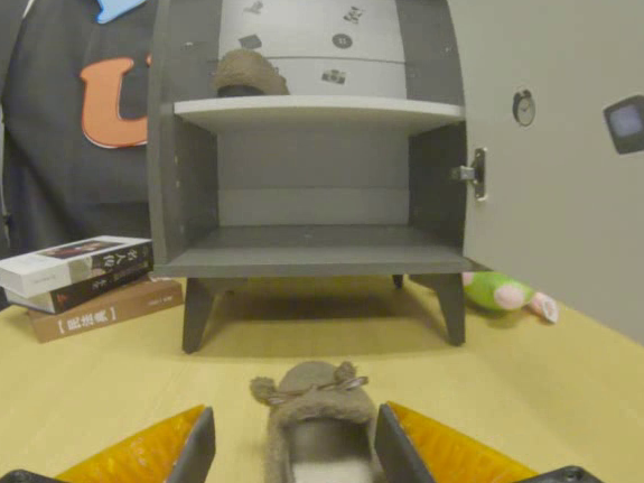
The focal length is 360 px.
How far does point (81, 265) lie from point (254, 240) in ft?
0.899

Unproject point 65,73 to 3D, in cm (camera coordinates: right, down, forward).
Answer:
(-69.1, -56.9, 70.3)

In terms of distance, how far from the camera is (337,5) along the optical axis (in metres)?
0.588

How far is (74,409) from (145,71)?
88.3 centimetres

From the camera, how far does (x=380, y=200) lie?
26.27 inches

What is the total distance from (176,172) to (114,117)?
21.40 inches

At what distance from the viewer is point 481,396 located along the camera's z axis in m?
0.325

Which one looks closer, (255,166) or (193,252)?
(193,252)

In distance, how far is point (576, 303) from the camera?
227 mm

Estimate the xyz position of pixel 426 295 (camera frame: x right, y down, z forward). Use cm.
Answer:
(20.7, 11.8, 68.6)

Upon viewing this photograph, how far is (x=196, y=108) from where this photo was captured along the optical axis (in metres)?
0.386

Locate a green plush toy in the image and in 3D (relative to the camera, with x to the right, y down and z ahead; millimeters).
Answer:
(503, 291), at (279, 82, 496)

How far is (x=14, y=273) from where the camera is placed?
1.230 ft

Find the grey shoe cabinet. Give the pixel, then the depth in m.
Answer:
(190, 86), 0.445 m

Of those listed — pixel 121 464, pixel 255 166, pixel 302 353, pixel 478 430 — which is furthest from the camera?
pixel 255 166

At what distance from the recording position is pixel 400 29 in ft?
1.984

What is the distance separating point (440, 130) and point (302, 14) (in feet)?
1.346

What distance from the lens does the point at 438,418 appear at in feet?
0.952

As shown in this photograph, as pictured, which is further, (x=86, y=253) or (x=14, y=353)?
(x=86, y=253)

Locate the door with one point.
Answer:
(604, 198)
